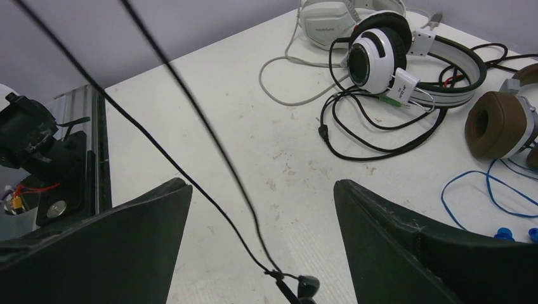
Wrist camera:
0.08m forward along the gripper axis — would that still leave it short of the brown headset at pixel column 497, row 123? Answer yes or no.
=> yes
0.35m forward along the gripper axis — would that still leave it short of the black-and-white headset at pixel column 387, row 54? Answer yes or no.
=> no
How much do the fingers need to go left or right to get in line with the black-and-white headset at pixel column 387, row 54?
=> right by 17cm
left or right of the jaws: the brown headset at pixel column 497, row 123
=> right
